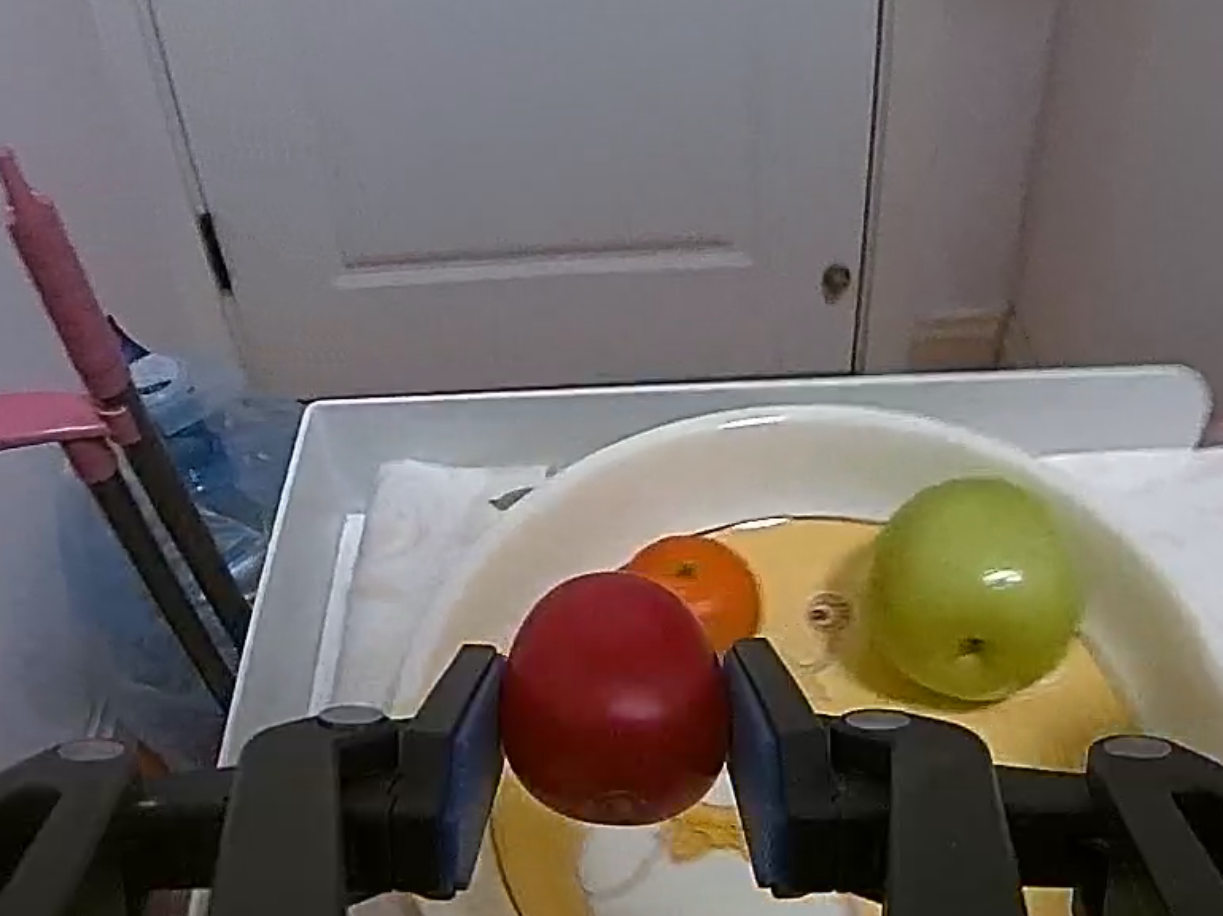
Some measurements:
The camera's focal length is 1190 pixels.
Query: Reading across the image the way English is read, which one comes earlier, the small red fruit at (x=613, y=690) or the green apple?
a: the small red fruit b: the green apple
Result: a
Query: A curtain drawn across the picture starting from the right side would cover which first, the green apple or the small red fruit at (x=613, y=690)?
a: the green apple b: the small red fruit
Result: a
